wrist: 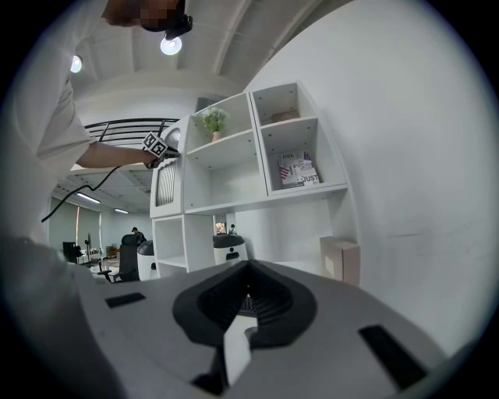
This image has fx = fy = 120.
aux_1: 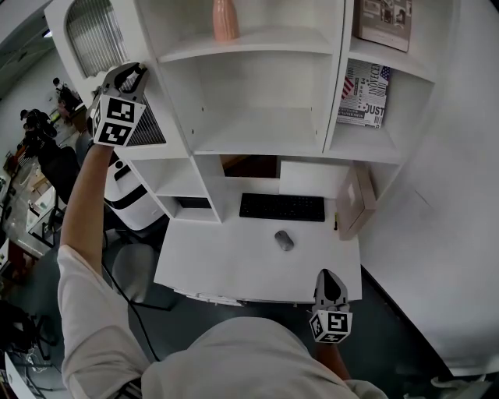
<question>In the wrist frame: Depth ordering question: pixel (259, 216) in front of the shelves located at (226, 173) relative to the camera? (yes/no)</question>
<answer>No.</answer>
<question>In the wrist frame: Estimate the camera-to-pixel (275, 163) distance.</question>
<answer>Estimated at 63.8 cm.</answer>
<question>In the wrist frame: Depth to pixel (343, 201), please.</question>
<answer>Approximately 37.2 cm.</answer>
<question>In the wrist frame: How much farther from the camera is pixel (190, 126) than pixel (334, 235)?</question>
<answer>Roughly 12.9 cm farther from the camera.</answer>
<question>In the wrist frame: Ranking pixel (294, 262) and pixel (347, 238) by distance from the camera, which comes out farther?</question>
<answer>Pixel (294, 262) sits farther back.</answer>
